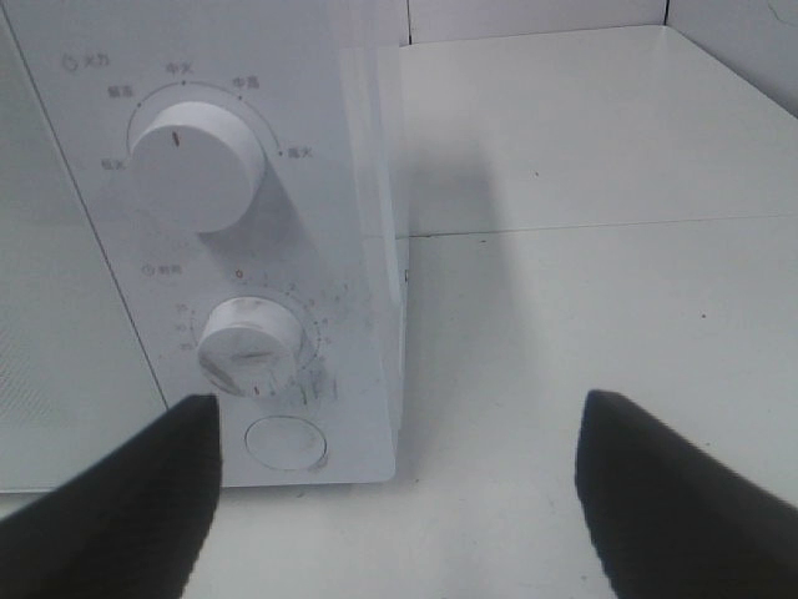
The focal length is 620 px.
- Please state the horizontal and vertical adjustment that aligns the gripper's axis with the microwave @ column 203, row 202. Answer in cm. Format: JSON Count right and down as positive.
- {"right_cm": -5.8, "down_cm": -2.5}
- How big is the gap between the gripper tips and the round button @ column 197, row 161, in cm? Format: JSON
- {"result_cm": 10.8}
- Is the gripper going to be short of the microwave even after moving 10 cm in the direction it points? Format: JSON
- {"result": false}
